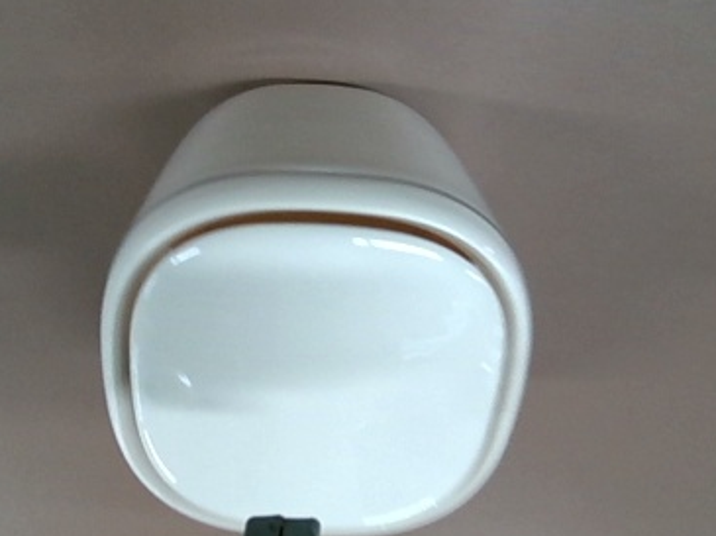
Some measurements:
* **depth to pixel [679, 38]:** 32.1 cm
* **pixel [8, 65] depth (from camera):** 31.6 cm
* **deeper object, pixel [330, 527] vs pixel [157, 224]:** Pixel [330, 527]
* **foreground pick, pixel [116, 268] vs pixel [662, 362]:** Pixel [116, 268]
* **camera range to pixel [269, 244]:** 20.8 cm
* **Distance (pixel [662, 362], pixel [8, 65]):** 34.8 cm
